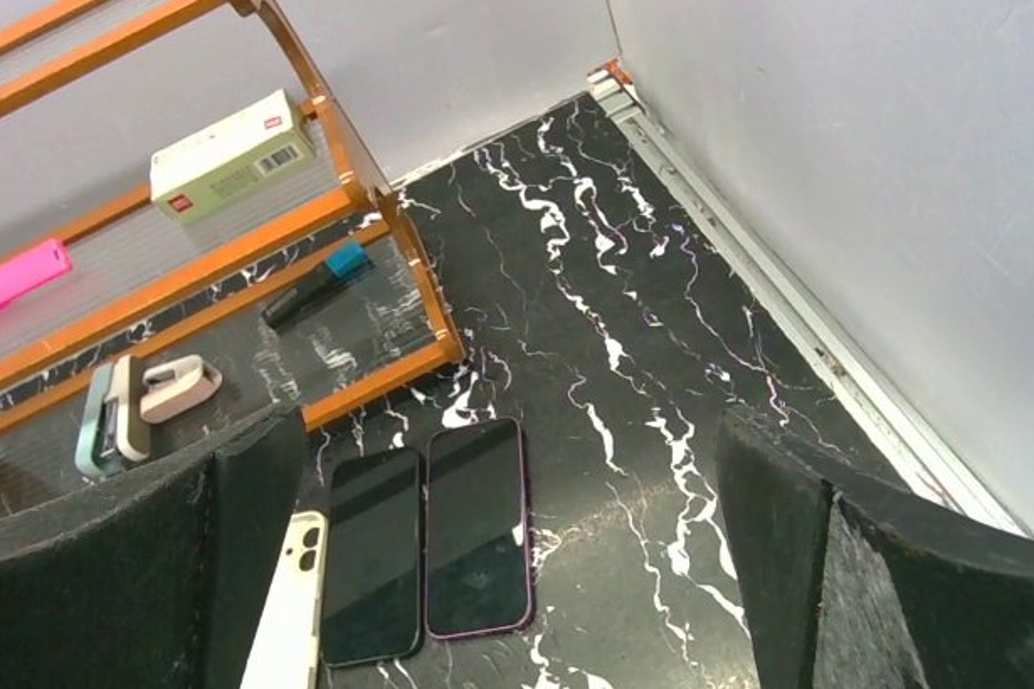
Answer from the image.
At what distance from the camera does the phone at [476, 508] appear?
=> 498 millimeters
Give me a length estimate for the phone at [476, 508].
=> 146 millimeters
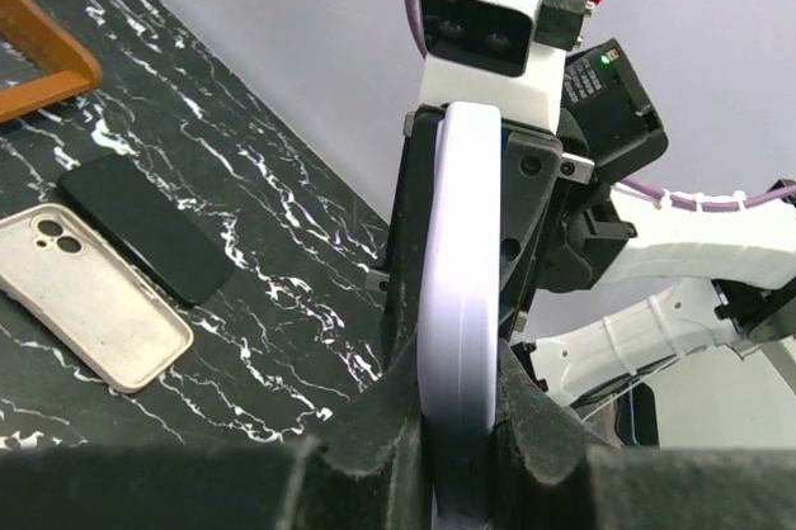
At what distance from the camera does the beige phone case at [39, 252] appear?
=> 397 millimeters
Give me a length estimate for the beige phone case at [39, 252].
=> 153 millimeters
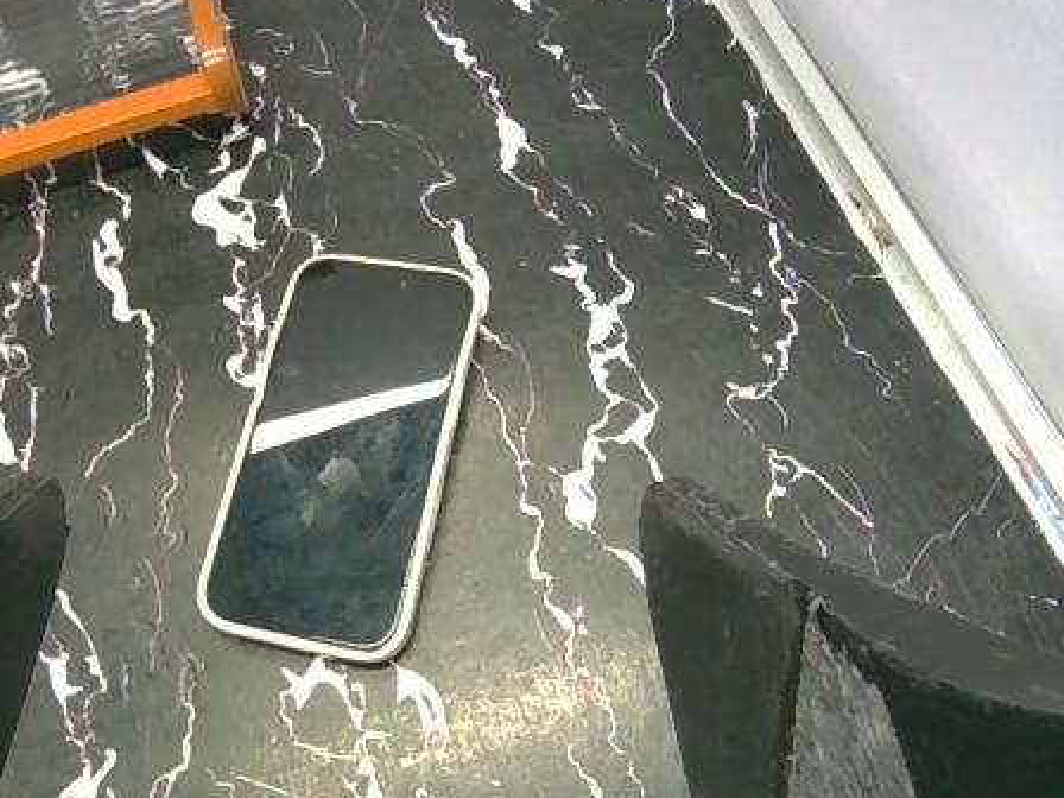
At what distance from the camera does the phone at [333, 495] appear?
=> 377 millimeters
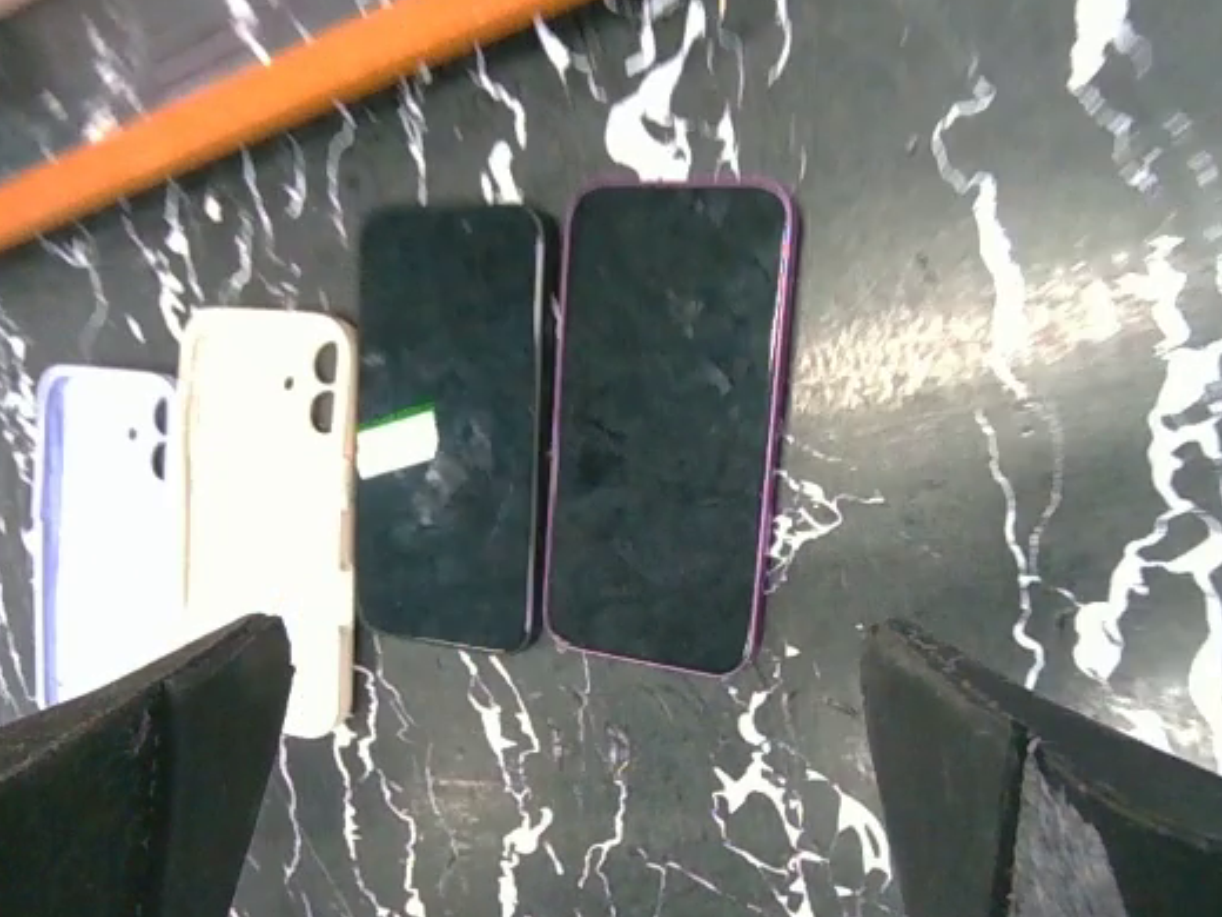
At what distance from the camera does the lilac case at [757, 184] appear?
=> 296 millimeters
